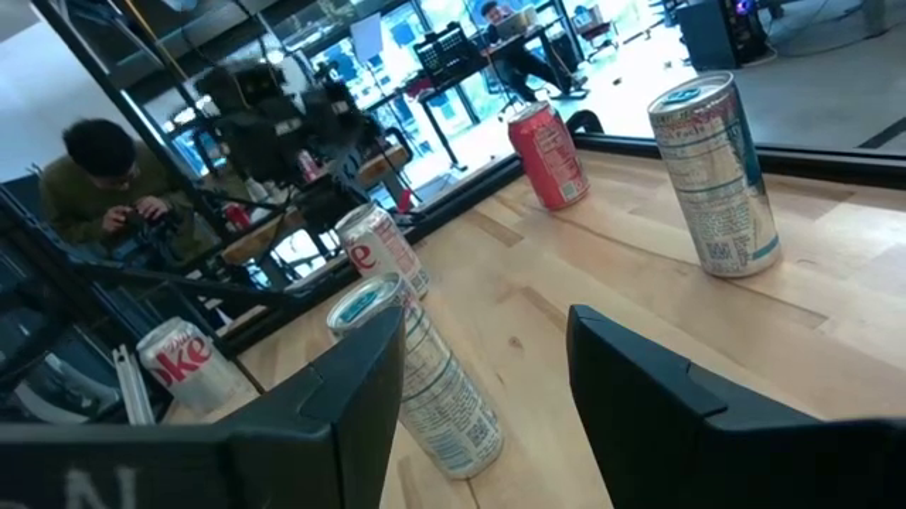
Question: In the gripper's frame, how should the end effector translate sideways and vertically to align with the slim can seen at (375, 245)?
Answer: left 4.0 in; down 4.7 in

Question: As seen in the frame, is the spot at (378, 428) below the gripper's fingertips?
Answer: yes

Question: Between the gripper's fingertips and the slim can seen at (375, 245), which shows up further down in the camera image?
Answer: the gripper's fingertips

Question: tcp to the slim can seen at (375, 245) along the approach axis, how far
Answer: ~15.6 in

